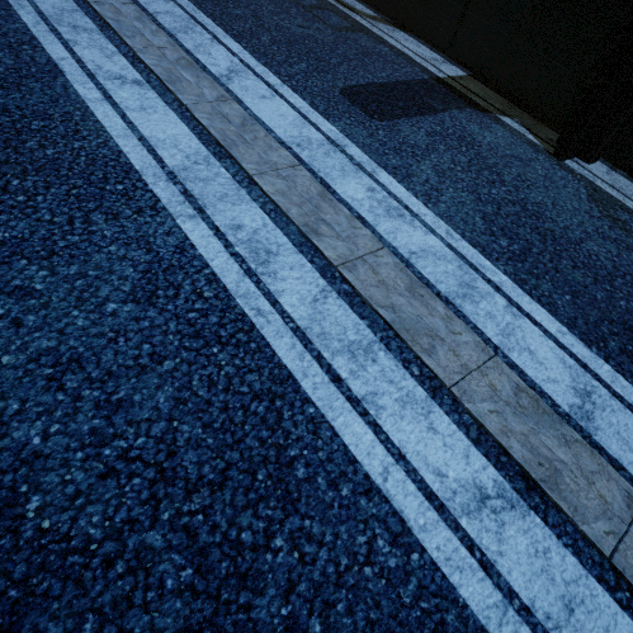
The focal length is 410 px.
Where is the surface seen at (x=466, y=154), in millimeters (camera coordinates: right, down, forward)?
(1814, -1942, 4921)

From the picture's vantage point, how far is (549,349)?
122 inches

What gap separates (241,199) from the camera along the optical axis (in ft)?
11.6

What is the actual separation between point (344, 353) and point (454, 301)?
117 centimetres

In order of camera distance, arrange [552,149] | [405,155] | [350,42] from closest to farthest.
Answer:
1. [405,155]
2. [552,149]
3. [350,42]

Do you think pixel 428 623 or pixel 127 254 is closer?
pixel 428 623

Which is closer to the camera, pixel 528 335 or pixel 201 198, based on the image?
pixel 528 335

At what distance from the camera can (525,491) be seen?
233 centimetres

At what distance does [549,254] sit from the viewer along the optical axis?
393 centimetres

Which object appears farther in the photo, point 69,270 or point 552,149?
point 552,149

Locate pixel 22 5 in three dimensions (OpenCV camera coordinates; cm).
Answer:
(-329, -347, 490)

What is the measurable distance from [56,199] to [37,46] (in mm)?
2504

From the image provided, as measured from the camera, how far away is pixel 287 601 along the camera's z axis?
1.75m

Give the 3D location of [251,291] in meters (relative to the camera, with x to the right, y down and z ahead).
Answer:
(-0.45, -0.17, 2.87)

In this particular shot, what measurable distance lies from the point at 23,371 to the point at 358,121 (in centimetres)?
423

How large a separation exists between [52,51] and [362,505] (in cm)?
523

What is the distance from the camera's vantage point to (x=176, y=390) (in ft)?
7.54

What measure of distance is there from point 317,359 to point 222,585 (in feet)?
4.33

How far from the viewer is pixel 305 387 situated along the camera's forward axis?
246 cm

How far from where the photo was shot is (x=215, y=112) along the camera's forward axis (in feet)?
14.0

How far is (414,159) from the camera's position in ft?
15.0

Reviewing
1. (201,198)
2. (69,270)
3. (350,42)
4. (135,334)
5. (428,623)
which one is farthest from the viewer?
(350,42)

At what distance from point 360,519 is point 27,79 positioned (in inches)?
187
